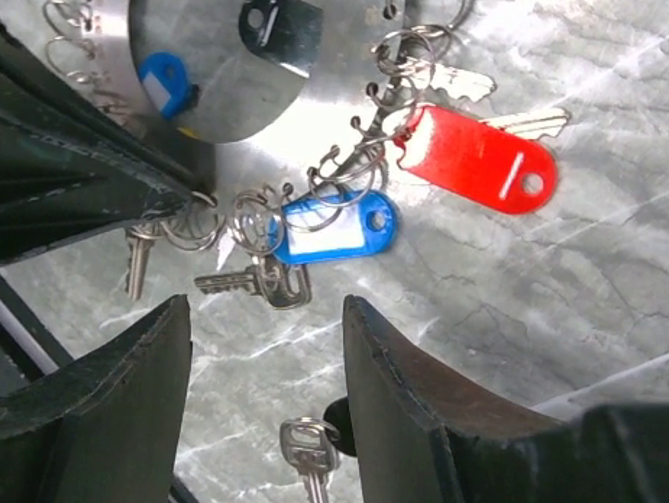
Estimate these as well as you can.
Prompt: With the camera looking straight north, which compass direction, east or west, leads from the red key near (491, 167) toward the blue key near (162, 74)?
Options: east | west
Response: west

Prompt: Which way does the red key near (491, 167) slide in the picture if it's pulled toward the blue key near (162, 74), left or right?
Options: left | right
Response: left

